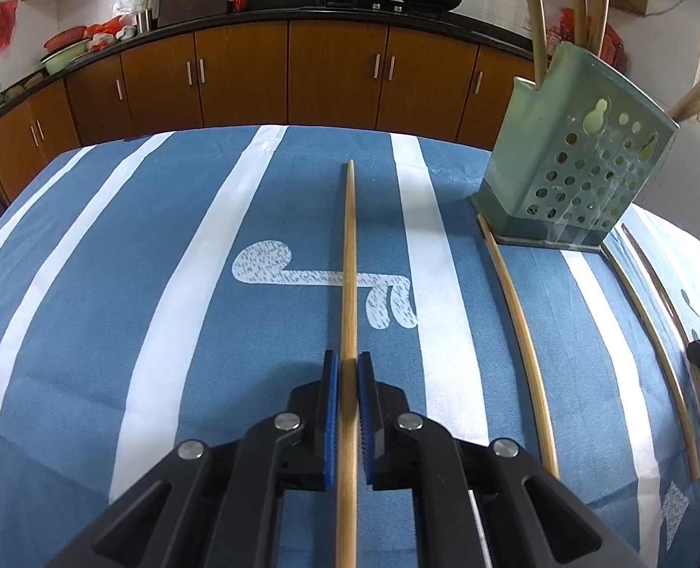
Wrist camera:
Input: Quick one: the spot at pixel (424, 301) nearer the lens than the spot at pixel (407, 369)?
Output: no
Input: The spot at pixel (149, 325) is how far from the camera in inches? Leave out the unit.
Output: 5.0
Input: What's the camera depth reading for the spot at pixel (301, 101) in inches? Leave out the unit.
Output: 42.3
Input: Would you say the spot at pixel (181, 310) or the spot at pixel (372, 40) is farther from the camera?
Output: spot at pixel (372, 40)
